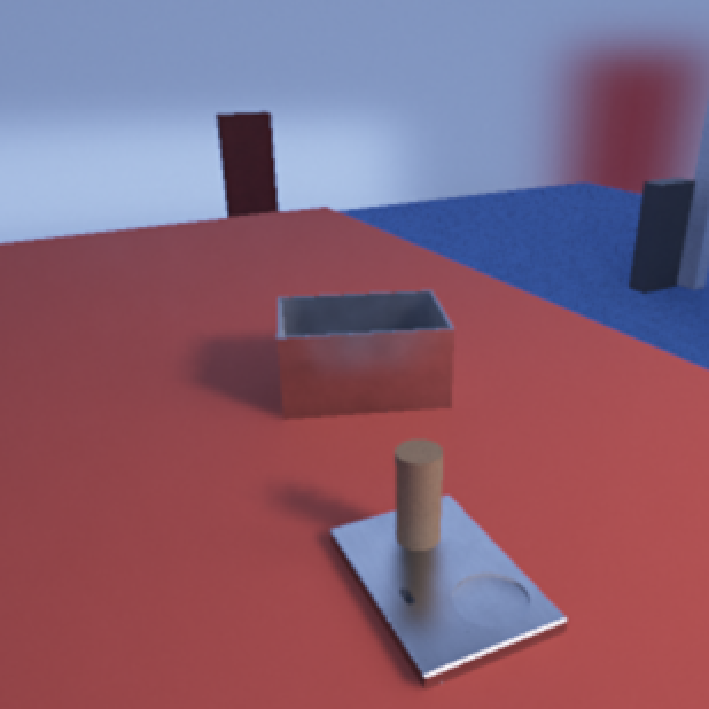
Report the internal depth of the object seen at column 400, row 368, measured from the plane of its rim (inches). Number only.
3
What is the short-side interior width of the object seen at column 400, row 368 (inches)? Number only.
4
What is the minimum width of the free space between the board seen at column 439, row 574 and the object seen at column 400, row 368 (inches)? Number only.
5
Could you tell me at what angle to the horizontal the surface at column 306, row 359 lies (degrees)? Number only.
90
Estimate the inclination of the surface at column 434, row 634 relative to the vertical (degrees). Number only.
90
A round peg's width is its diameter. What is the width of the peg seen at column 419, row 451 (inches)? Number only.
1
